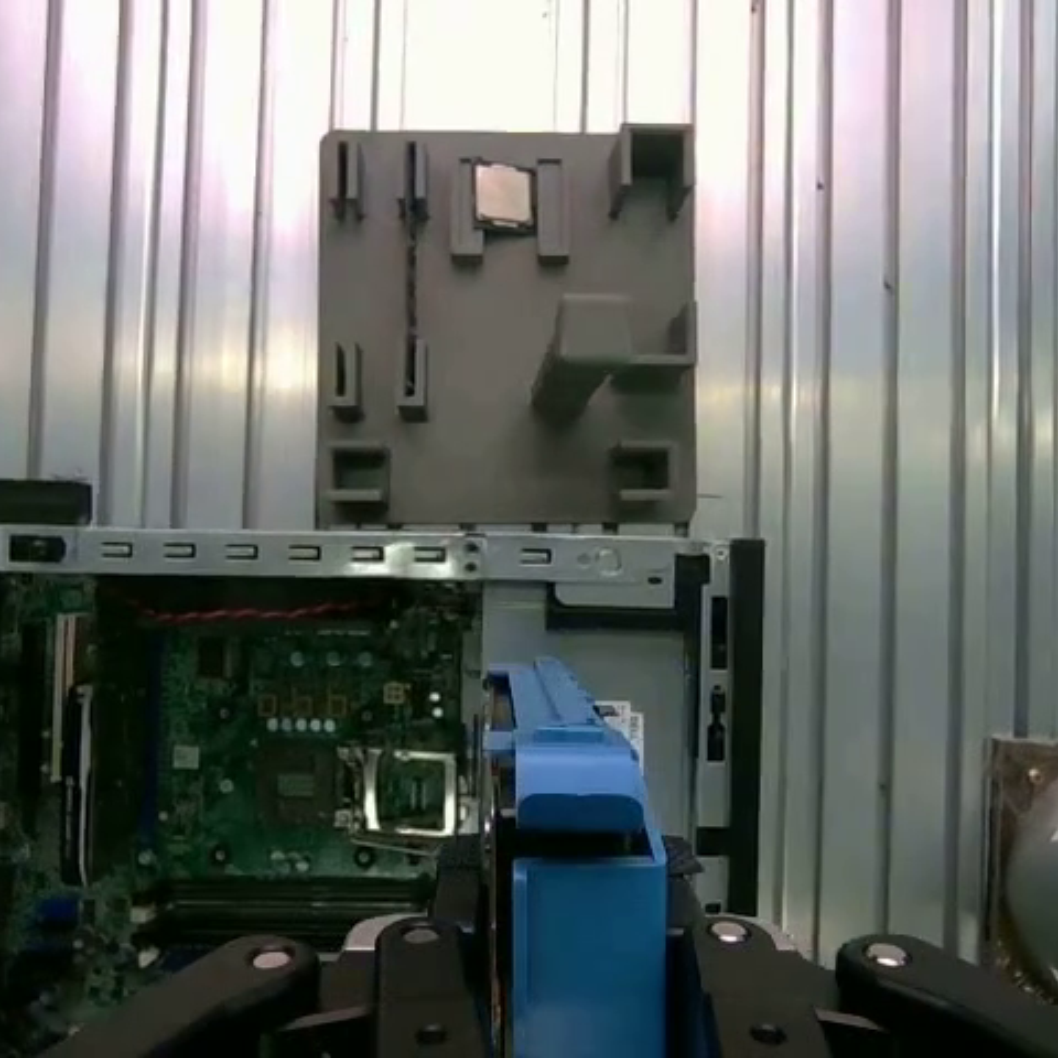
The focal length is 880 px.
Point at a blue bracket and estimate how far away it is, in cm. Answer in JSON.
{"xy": [587, 909], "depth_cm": 11.8}
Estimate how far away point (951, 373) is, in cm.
50.0
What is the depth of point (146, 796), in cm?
44.9
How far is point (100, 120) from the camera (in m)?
0.49
